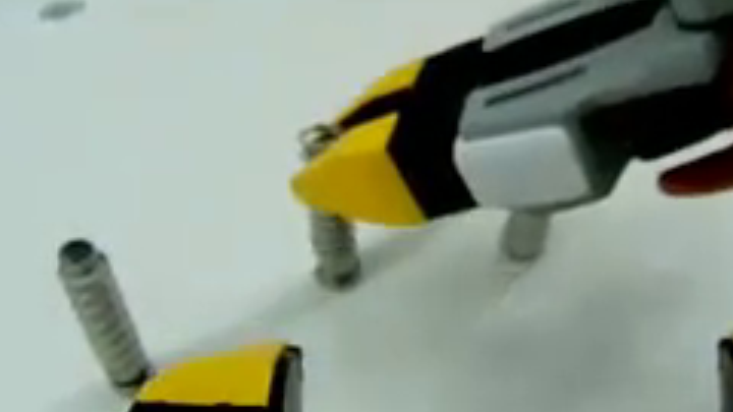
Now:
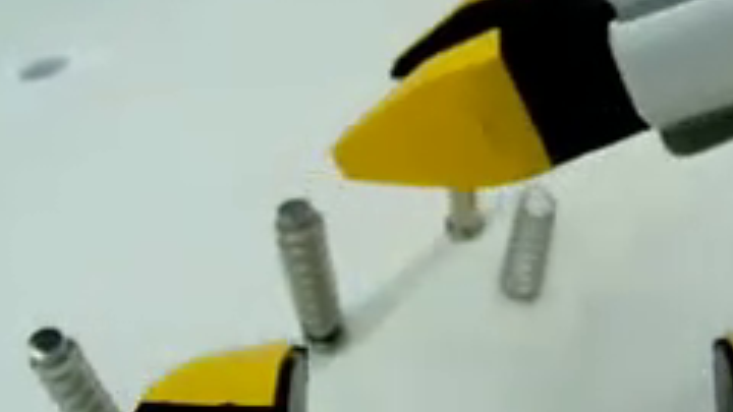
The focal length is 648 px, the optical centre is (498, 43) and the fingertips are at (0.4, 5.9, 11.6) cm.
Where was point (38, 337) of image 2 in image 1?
[67, 248]
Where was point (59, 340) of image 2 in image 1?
[89, 252]
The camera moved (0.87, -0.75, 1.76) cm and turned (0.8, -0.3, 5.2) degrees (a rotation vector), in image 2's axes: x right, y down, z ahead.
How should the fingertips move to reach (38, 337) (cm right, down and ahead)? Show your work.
Match in image 1: (67, 248)
Lens distortion: too large to triangulate
Estimated depth ≈ 12.4 cm
Right of the camera ≈ -12.0 cm
Down from the camera ≈ 7.7 cm
From the fingertips = (right, down, depth) - fingertips = (-12.0, 7.7, 12.4) - (0.4, 5.9, 11.6) = (-12.4, 1.8, 0.8) cm
Between the fingers? no
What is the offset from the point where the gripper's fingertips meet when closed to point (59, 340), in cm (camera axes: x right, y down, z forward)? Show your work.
Match in image 1: (89, 252)
Lens distortion: too large to triangulate
Estimated depth ≈ 12.6 cm
Right of the camera ≈ -11.4 cm
Down from the camera ≈ 7.7 cm
From the fingertips = (right, down, depth) - fingertips = (-11.4, 7.7, 12.6) - (0.4, 5.9, 11.6) = (-11.8, 1.8, 1.0) cm
Between the fingers? no
